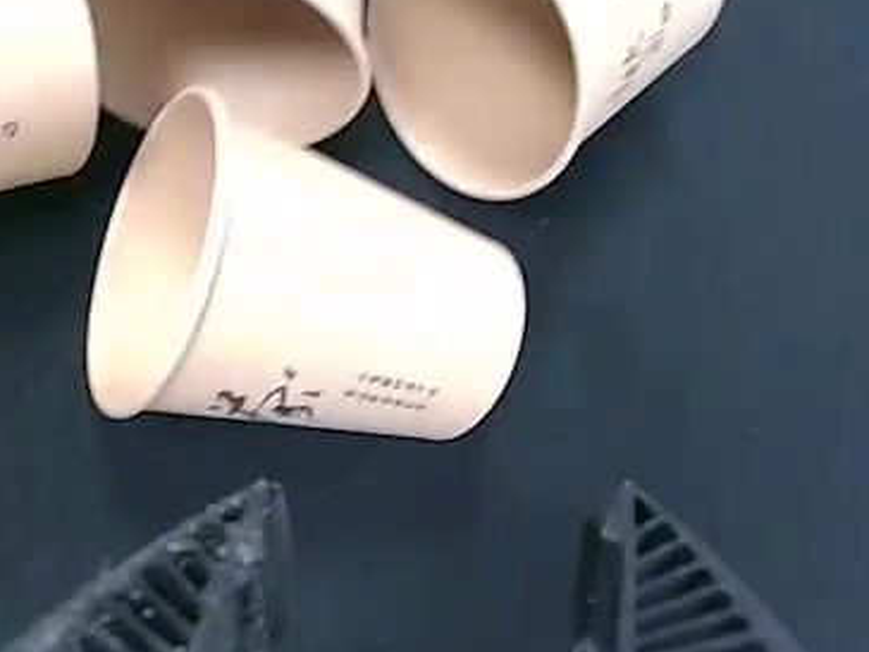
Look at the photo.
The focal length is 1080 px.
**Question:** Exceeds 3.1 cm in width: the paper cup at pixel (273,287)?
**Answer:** Yes.

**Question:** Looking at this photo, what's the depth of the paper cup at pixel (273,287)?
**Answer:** 0.208 m.

